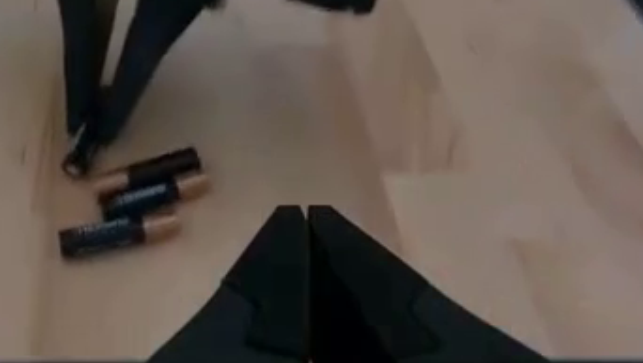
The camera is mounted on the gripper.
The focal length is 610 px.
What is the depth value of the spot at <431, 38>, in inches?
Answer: Around 13.0in
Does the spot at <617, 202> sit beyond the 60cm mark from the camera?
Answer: No
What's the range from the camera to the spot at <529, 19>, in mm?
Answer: Around 358mm
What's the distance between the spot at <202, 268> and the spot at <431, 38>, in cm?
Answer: Around 18.2cm
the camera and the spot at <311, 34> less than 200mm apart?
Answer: No
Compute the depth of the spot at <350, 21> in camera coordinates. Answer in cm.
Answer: Around 32.4cm
